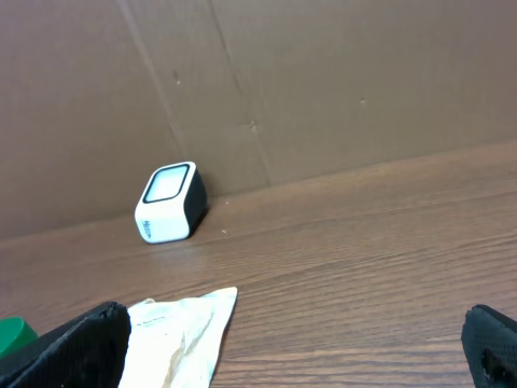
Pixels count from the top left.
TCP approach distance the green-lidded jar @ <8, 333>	0.150 meters
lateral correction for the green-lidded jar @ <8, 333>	left
